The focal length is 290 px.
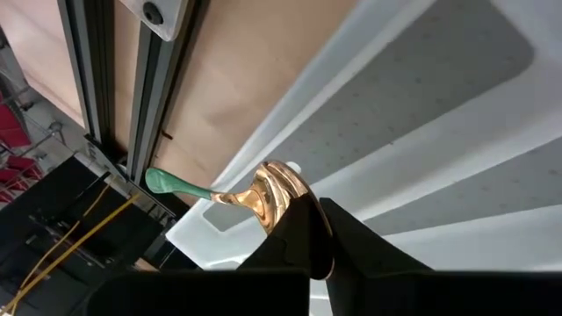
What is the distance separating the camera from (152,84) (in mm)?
171

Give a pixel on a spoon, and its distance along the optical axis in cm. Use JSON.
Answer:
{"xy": [255, 195], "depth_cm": 13.1}

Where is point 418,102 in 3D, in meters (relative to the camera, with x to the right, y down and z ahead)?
(0.049, -0.021, 0.102)

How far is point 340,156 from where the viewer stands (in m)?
0.14

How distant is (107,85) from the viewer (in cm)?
21.3

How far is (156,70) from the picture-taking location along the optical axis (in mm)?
158

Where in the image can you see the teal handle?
[176,183]

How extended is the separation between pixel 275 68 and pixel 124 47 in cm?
10.7

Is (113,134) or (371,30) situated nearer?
(371,30)

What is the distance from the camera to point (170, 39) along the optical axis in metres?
0.13

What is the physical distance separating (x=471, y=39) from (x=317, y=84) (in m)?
0.05

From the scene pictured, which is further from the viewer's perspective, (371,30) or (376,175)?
(376,175)

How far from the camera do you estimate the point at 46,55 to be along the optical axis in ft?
0.73

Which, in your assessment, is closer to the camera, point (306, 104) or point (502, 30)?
point (502, 30)

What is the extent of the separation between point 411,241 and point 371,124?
8.6 cm

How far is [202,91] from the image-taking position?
16.7 cm

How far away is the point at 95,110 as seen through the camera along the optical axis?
0.24 metres

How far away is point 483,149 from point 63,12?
221mm

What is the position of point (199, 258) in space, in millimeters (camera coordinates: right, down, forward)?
(-91, 109, 313)
